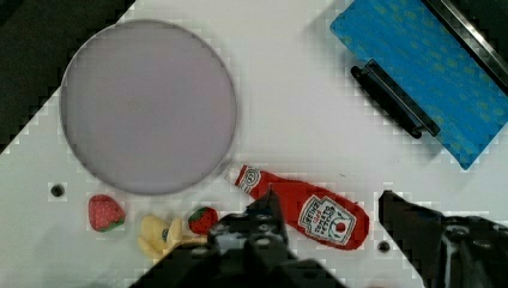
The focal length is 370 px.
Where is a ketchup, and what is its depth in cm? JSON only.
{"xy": [321, 214], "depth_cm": 49.5}
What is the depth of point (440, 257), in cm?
12.6
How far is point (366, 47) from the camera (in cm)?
51.4
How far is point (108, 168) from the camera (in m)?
0.491
